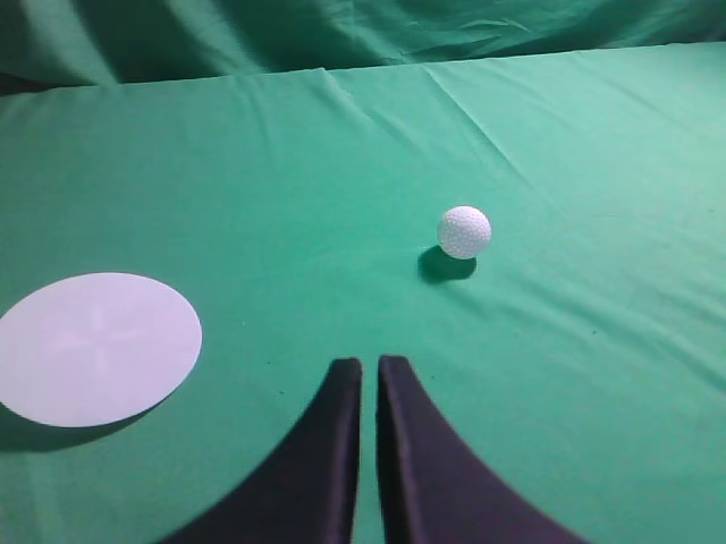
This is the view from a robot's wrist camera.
Compared with point (66, 411), is point (597, 101) closer to the camera?
Answer: No
Which one's further back, the ball at (464, 232) or the thin flat round white plate at (96, 348)?
Answer: My answer is the ball.
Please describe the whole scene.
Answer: A green cloth covers the surface, with some creases and a fold toward the back. A flat, round white plate sits at the left, and a small white dimpled ball sits apart from it on the right. Two dark, blurry gripper fingers reach in from the bottom, and nothing is visible between them but the cloth.
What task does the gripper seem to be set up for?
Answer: Probably moving the ball to the plate
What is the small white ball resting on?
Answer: A green cloth
Compare the depth of point (401, 504) and point (706, 402); which is closer to the camera?
Answer: Point (401, 504) is closest.
